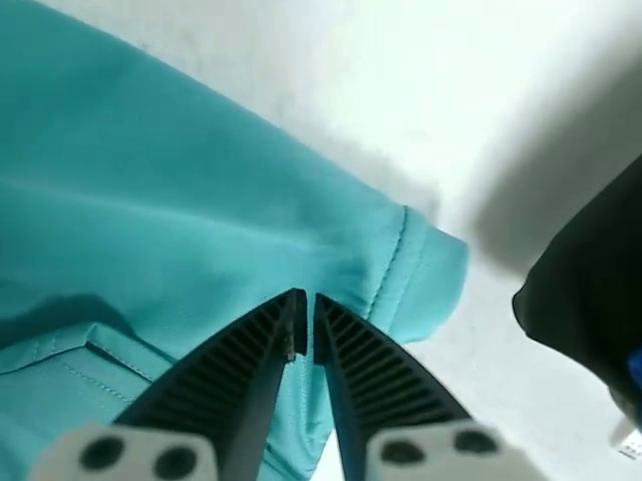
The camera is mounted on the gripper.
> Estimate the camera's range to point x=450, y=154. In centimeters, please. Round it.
Roughly 17 centimeters from the viewpoint.
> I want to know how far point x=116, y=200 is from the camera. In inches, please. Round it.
Roughly 6 inches from the viewpoint.
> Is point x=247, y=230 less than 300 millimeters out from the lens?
Yes
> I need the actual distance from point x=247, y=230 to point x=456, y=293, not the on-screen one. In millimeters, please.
~82 millimeters
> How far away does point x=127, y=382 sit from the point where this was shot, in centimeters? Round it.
Point x=127, y=382 sits about 17 centimeters away.
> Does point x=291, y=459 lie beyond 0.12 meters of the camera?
Yes
